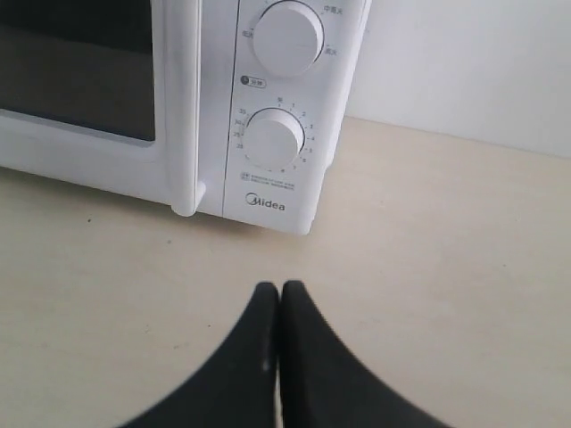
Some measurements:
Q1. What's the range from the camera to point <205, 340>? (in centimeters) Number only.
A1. 31.8

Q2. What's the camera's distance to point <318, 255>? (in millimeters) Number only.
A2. 411

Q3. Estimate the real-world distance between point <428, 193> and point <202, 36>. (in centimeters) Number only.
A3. 33.8

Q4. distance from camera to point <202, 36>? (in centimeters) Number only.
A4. 31.0

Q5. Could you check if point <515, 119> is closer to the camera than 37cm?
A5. nope

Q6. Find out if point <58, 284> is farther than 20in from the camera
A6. nope

